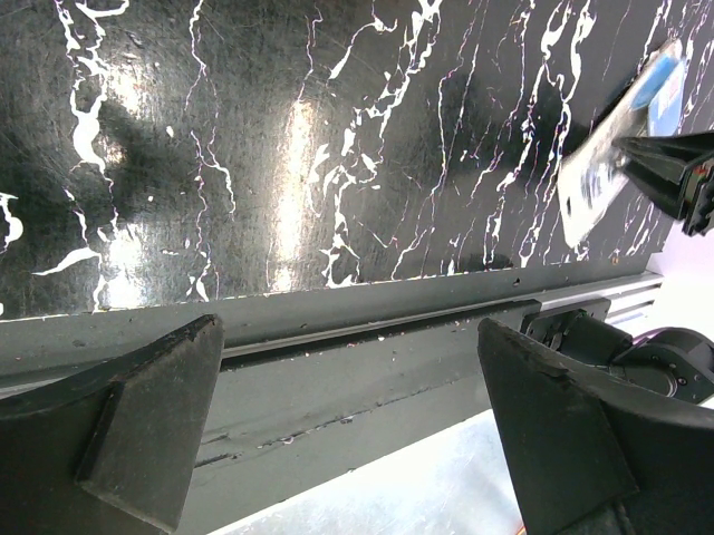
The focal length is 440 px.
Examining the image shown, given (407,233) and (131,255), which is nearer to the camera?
(131,255)

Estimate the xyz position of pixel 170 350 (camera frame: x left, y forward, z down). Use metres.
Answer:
(0.046, 0.106, 0.019)

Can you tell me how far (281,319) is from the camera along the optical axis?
0.273 meters

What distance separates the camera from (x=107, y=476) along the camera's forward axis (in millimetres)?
78

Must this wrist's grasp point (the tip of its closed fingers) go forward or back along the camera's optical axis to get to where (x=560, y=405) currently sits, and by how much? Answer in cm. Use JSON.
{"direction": "back", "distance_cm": 5.7}

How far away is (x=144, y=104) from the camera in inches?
6.82

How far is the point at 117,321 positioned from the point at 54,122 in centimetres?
9.7

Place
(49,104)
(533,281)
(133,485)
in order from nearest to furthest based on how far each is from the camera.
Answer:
(133,485), (49,104), (533,281)

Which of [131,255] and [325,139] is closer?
[131,255]

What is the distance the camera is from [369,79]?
0.232 m

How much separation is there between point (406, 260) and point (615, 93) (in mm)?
270

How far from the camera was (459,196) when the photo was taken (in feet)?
1.024

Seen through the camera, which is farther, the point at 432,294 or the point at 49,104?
the point at 432,294

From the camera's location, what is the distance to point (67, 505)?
6.8cm

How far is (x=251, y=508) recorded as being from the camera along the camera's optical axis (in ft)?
0.950

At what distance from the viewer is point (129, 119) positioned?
172 millimetres

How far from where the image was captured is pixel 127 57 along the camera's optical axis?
6.46 inches

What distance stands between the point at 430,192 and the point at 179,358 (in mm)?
219

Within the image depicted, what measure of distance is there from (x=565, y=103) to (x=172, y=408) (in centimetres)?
36.6

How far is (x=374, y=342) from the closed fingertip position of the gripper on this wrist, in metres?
0.167

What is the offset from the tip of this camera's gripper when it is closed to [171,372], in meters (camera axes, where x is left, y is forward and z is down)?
(0.044, -0.044, 0.005)

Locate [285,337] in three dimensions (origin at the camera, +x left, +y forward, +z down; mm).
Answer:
(47, 279, 42)

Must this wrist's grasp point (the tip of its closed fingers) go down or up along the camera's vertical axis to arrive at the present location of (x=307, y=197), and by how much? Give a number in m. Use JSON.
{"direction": "up", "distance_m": 0.059}

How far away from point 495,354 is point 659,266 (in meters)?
0.711

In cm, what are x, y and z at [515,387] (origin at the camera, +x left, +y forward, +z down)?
(-4.2, 11.7, 3.1)

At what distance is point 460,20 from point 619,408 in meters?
0.250

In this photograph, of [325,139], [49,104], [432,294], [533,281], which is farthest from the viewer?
[533,281]
